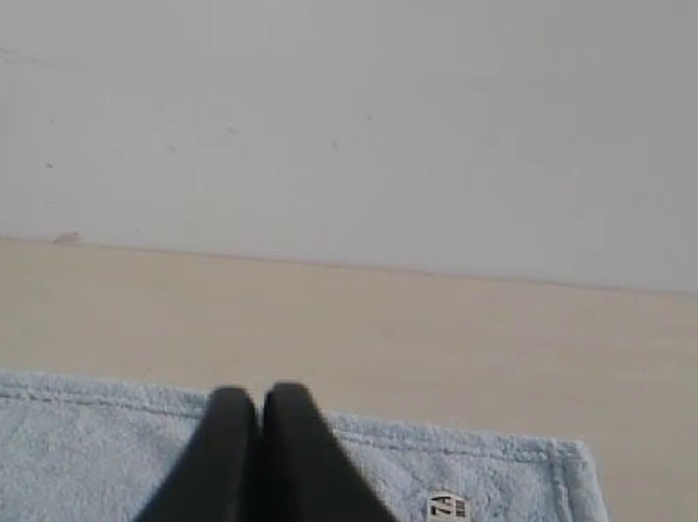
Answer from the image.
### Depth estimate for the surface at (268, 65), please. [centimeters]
60.9

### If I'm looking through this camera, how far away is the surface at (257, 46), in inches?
23.7

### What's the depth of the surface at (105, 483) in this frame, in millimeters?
438

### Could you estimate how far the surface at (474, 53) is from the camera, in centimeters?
59.7

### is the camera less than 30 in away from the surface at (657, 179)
Yes.

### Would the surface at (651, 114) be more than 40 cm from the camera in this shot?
Yes.

